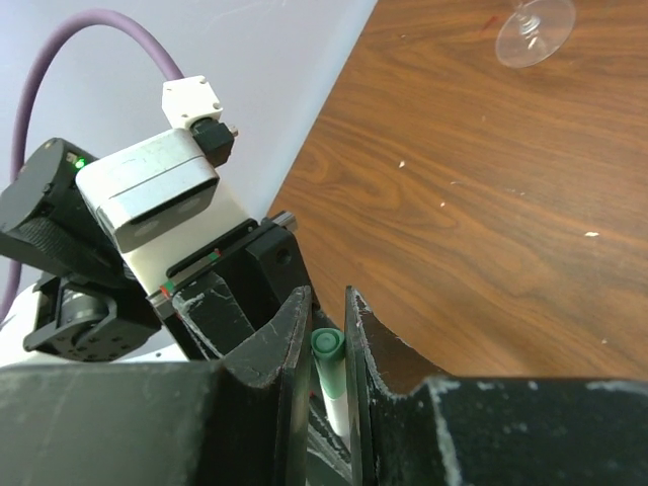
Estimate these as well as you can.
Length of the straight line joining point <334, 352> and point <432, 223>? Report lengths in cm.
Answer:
The distance is about 34.1 cm.
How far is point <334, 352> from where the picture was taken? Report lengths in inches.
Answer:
Estimated at 5.2 in.
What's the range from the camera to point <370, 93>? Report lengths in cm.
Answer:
58.0 cm from the camera.
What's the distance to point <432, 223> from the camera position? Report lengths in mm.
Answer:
That's 447 mm.
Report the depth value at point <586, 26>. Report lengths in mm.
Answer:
About 380 mm.
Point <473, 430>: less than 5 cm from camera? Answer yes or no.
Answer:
Yes.
